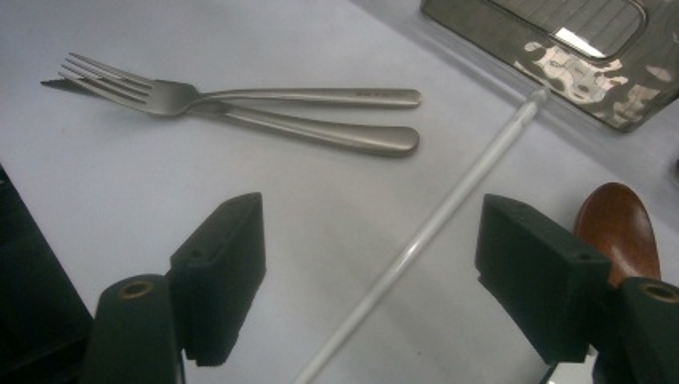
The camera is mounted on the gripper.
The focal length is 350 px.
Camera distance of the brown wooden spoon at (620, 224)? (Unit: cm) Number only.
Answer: 15.4
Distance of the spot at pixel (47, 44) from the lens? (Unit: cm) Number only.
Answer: 22.8
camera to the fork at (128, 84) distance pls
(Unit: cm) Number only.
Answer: 19.9
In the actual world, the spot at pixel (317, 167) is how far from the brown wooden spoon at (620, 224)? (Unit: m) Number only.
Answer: 0.144
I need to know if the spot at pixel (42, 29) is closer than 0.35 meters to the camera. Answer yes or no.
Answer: yes
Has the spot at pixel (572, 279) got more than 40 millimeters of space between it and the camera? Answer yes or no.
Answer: yes
